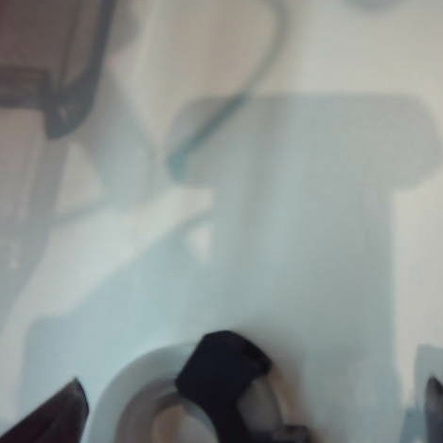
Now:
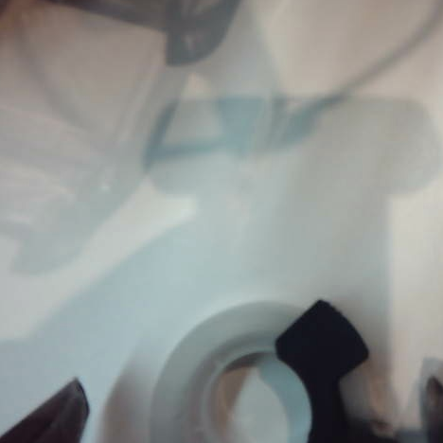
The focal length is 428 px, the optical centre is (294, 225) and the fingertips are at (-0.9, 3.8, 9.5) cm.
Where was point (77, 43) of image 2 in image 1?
out of view
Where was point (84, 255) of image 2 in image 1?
[7, 328]
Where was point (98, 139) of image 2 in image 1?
[2, 221]
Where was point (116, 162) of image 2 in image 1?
[20, 238]
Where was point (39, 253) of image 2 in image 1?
out of view
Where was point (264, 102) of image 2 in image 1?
[137, 155]
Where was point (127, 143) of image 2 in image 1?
[26, 219]
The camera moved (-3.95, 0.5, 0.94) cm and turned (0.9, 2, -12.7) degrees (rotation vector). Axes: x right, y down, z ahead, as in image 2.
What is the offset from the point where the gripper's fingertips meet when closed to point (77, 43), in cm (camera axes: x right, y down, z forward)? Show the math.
Same point in image 1: out of view, so can't triangulate
Estimated depth ≈ 13.4 cm
Right of the camera = (x - centre x) × depth / focal length = (77 - 294) × 13.4 / 428 = -6.8 cm
Down from the camera = (y - centre y) × depth / focal length = (43 - 225) × 13.4 / 428 = -5.7 cm
From the fingertips = (right, down, depth) - fingertips = (-6.8, -5.7, 13.4) - (-0.9, 3.8, 9.5) = (-5.9, -9.5, 3.9) cm
Would closing now pinch that exact spot? no
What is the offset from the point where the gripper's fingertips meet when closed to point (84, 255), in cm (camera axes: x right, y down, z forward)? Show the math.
Same point in image 1: (7, 328)
Lens distortion: small
With the camera's turn undone = (7, 328) rotated by (-0.9, -2, 12.7) degrees = (-33, 269)
Parallax in x = -33 - 84 = -117 px
Pixels from centre = -33 - 294 = -327 px
Depth = (focal length × move right - pixels from centre × move ahead) / parallax = (428 × (-3.95) - (-327) × 0.94) / (-117) = (-1690.6 - (-307.38)) / (-117) = -1383.22 / (-117) = 11.8 cm
Right of the camera = (x - centre x) × depth / focal length = (84 - 294) × 11.8 / 428 = -5.8 cm
Down from the camera = (y - centre y) × depth / focal length = (255 - 225) × 11.8 / 428 = 0.8 cm
From the fingertips = (right, down, depth) - fingertips = (-5.8, 0.8, 11.8) - (-0.9, 3.8, 9.5) = (-4.9, -3.0, 2.3) cm
Would closing now pinch that exact spot? no
